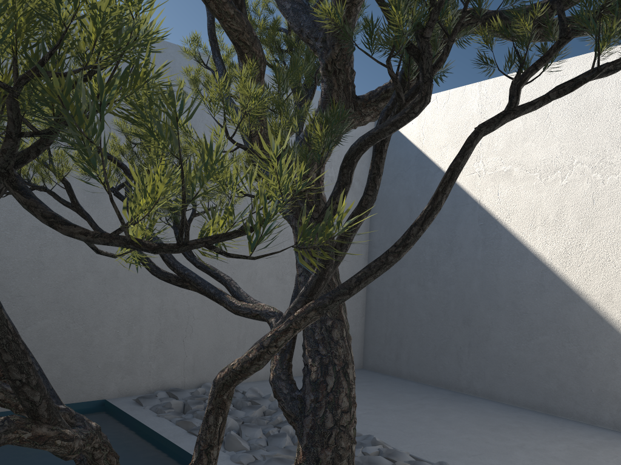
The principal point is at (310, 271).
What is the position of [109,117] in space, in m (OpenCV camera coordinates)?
(-1.47, -1.12, 3.91)

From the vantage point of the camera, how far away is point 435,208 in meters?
0.86

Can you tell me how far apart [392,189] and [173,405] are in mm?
3038

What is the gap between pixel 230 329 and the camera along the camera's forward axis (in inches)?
183

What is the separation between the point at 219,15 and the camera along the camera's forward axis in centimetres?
101

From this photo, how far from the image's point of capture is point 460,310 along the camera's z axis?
15.7 ft

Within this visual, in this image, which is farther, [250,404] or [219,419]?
[250,404]

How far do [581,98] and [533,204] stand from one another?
848 millimetres

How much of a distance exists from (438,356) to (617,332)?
156 cm

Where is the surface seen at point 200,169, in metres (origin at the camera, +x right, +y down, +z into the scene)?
(-0.07, -0.06, 0.34)

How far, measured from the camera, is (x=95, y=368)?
391 cm

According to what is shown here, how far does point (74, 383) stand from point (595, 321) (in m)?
3.79

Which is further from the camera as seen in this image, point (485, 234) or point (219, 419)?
point (485, 234)

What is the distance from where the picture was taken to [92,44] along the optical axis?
305mm

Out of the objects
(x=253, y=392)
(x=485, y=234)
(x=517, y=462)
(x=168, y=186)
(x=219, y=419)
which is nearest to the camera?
(x=168, y=186)

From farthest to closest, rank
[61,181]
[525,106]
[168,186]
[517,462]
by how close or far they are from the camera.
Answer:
[517,462] > [61,181] > [525,106] > [168,186]

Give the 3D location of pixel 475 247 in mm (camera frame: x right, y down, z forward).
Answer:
(1443, -206, 4701)

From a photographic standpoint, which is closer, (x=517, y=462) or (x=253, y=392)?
(x=517, y=462)

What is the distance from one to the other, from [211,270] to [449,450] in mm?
2147

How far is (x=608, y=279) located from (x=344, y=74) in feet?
11.0

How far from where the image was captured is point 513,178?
444 cm

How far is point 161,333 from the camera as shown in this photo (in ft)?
13.9

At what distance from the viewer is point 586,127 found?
4.01 meters
